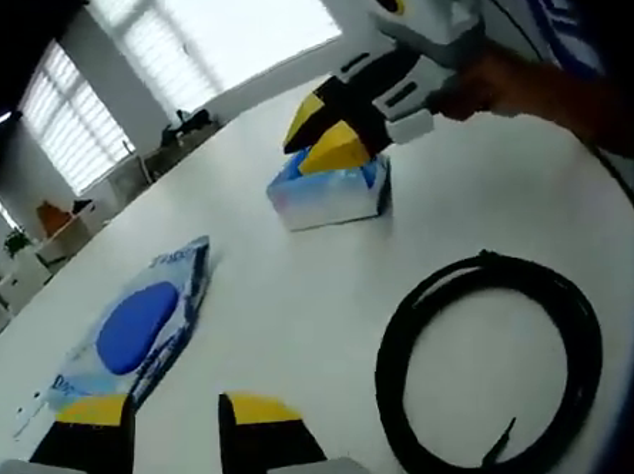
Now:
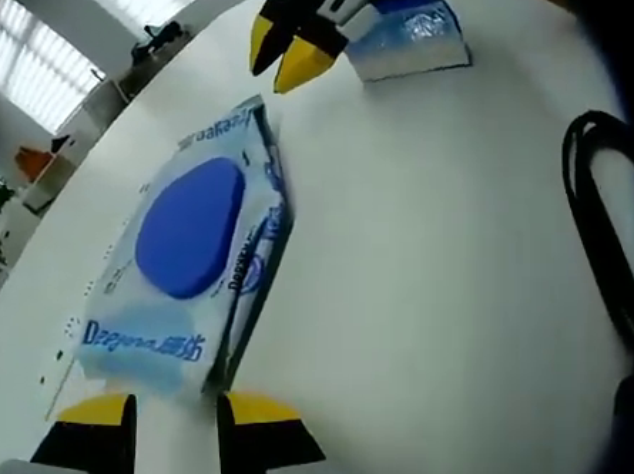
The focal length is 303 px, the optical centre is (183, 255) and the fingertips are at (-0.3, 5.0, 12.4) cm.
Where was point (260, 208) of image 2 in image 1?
[174, 326]
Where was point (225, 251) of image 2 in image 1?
[147, 350]
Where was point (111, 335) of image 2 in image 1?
[69, 386]
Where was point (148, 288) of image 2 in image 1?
[99, 363]
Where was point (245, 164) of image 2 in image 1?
[180, 290]
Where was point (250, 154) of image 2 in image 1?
[182, 285]
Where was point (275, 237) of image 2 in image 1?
[173, 348]
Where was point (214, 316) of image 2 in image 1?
[125, 388]
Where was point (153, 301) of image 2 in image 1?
[99, 371]
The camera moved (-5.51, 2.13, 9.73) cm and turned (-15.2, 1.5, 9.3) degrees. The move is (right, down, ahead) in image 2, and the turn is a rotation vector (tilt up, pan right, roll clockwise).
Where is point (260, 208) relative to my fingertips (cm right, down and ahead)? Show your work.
In image 1: (174, 326)
Lens distortion: small
With the camera's turn undone = (174, 326) rotated by (15.2, -1.5, -9.3) degrees = (171, 246)
Disparity in x = 171 - 260 = -89 px
Pixels from centre = 171 - 183 = -12 px
Depth = (focal length * move right - pixels from centre * move ahead) / disparity = (303 * (-5.51) - (-12) * 9.73) / (-89) = (-1669.53 - (-116.76)) / (-89) = -1552.77 / (-89) = 17.4 cm
Right of the camera = (x - centre x) * depth / focal length = (260 - 183) * 17.4 / 303 = 4.4 cm
Down from the camera = (y - centre y) * depth / focal length = (208 - 255) * 17.4 / 303 = -2.7 cm
From the fingertips = (right, down, depth) - fingertips = (4.4, -2.7, 17.4) - (-0.3, 5.0, 12.4) = (4.7, -7.7, 5.0) cm
Between the fingers? no
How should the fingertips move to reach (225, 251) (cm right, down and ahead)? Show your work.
In image 1: (147, 350)
Lens distortion: small
With the camera's turn undone = (147, 350) rotated by (15.2, -1.5, -9.3) degrees = (150, 272)
Disparity in x = 150 - 225 = -75 px
Pixels from centre = 150 - 183 = -33 px
Depth = (focal length * move right - pixels from centre * move ahead) / disparity = (303 * (-5.51) - (-33) * 9.73) / (-75) = (-1669.53 - (-321.09)) / (-75) = -1348.44 / (-75) = 18.0 cm
Right of the camera = (x - centre x) * depth / focal length = (225 - 183) * 18.0 / 303 = 2.5 cm
Down from the camera = (y - centre y) * depth / focal length = (251 - 255) * 18.0 / 303 = -0.2 cm
From the fingertips = (right, down, depth) - fingertips = (2.5, -0.2, 18.0) - (-0.3, 5.0, 12.4) = (2.8, -5.2, 5.6) cm
Between the fingers? no
